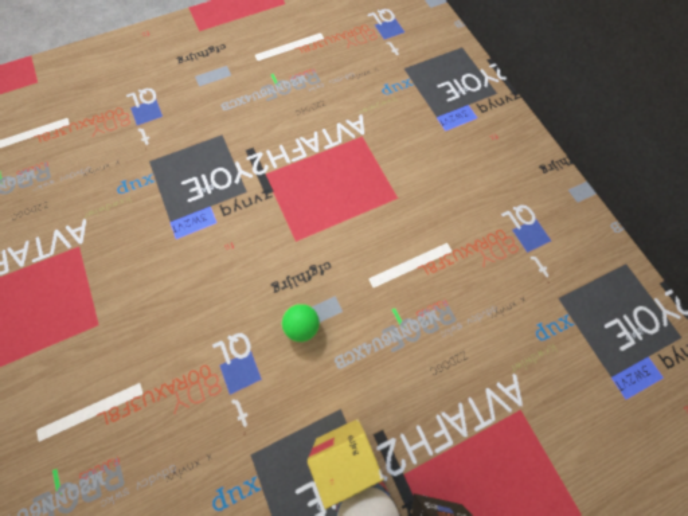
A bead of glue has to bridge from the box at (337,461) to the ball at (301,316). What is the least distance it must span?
0.091 m.
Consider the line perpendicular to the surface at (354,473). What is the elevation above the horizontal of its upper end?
90°.
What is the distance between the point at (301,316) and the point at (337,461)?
0.144 m.
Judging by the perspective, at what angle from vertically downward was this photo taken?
19°.
